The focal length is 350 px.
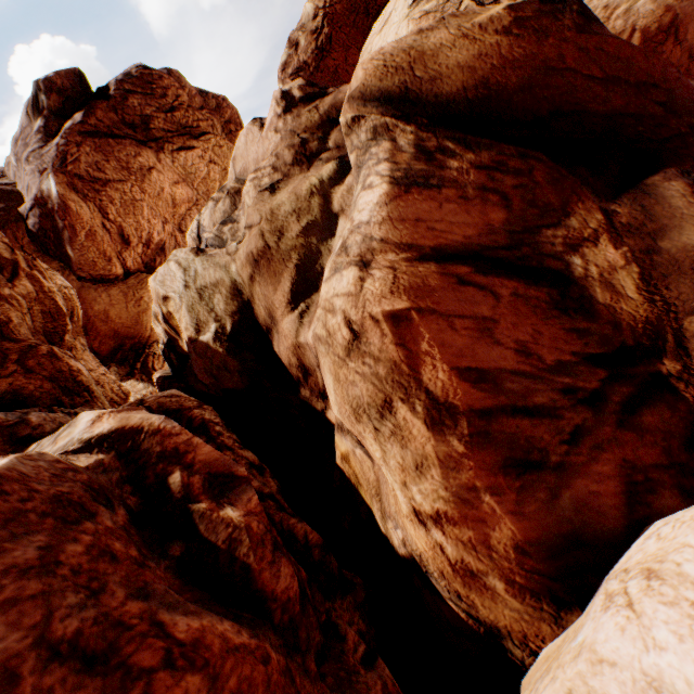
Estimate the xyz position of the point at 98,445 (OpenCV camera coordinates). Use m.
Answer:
(-3.27, 1.29, 4.55)

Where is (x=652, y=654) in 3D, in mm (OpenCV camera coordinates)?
(2100, 2114, 2387)

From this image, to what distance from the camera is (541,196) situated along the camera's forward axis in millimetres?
5641

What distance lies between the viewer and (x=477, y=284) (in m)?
4.83

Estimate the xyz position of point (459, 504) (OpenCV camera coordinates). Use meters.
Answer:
(1.29, 1.82, 4.00)

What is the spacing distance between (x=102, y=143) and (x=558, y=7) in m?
27.9

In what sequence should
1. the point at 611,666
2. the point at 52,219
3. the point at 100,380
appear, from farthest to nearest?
the point at 52,219 > the point at 100,380 > the point at 611,666

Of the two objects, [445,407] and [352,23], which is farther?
[352,23]

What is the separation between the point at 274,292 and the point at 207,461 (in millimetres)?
3809

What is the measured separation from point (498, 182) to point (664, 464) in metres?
4.60

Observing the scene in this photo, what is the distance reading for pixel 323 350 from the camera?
497cm

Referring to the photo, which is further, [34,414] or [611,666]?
[34,414]

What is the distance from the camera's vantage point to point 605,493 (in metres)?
4.10

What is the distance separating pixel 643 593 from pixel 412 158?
238 inches

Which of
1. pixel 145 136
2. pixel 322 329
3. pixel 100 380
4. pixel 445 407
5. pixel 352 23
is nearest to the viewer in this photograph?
pixel 445 407

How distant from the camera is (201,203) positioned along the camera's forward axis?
27.5 meters

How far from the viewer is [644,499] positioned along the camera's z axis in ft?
13.6

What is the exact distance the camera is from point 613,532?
4.07m

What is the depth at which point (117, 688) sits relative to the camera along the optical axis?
2.05 meters

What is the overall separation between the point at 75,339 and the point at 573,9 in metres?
14.5

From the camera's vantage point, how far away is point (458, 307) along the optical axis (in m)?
4.37

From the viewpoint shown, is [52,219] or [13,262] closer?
[13,262]

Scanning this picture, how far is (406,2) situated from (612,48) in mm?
35953
